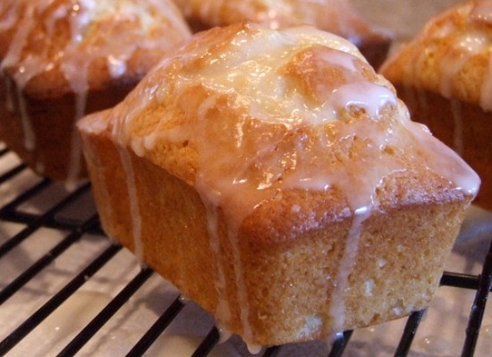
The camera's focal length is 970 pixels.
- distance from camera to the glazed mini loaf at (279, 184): 11.4 in.
